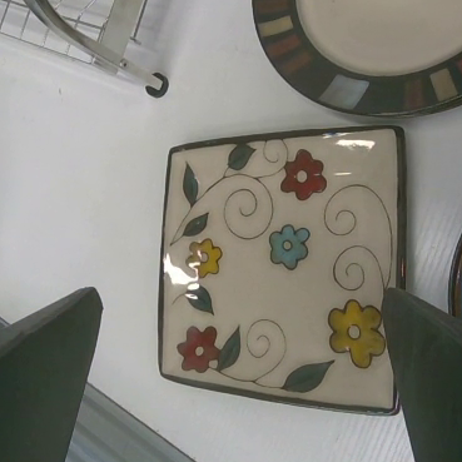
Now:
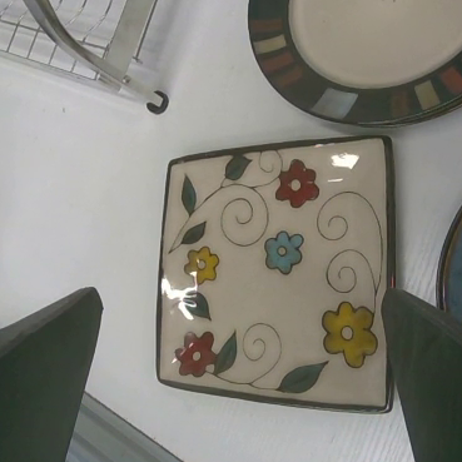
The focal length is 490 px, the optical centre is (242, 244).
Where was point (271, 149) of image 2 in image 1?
[276, 138]
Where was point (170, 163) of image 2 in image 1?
[171, 151]
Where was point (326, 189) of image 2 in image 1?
[334, 182]
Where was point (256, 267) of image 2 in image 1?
[260, 261]
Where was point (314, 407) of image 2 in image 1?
[320, 407]
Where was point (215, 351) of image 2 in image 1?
[219, 346]
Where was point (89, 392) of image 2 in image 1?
[92, 383]
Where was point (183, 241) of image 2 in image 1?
[185, 232]
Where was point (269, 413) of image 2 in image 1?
[273, 410]
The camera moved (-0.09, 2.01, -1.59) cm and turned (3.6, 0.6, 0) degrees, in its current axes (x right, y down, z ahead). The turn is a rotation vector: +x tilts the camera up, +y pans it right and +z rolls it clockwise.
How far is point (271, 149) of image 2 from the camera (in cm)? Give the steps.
Same point in image 1: (276, 138)
Lens distortion: small
Corrected for the turn = (276, 138) rotated by (-3.6, -0.6, 0) degrees = (270, 170)
Parallax in y = 170 - 149 = 21 px
Pixels from centre = 170 - 244 = -74 px
Depth = (focal length · move down - pixels from centre · move ahead) / parallax = (490 · 2.01 - (-74) · (-1.59)) / 21 = (984.9 - 117.66) / 21 = 867.24 / 21 = 41.3 cm
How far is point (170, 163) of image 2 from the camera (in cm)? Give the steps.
Same point in image 1: (171, 151)
Lens distortion: small
Corrected for the turn = (171, 151) rotated by (-3.6, -0.6, 0) degrees = (166, 182)
Parallax in y = 182 - 163 = 19 px
Pixels from centre = 182 - 244 = -62 px
Depth = (focal length · move down - pixels from centre · move ahead) / parallax = (490 · 2.01 - (-62) · (-1.59)) / 19 = (984.9 - 98.58) / 19 = 886.32 / 19 = 46.6 cm
